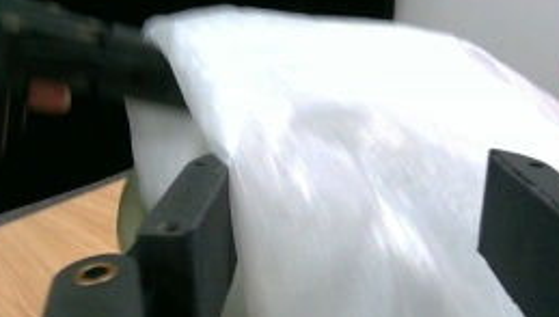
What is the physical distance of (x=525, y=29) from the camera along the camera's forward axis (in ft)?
5.387

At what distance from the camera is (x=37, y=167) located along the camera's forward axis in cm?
137.1

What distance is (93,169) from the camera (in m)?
1.510

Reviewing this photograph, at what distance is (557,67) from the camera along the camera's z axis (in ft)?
5.307

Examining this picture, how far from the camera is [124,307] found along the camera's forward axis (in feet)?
0.212

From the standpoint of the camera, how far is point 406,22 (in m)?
1.924

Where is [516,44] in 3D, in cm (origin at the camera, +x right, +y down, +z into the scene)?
(88.7, -42.8, 167.6)

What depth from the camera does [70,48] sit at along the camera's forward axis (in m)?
0.177

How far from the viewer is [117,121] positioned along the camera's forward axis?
1.501 m

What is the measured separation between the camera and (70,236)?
48.6 centimetres
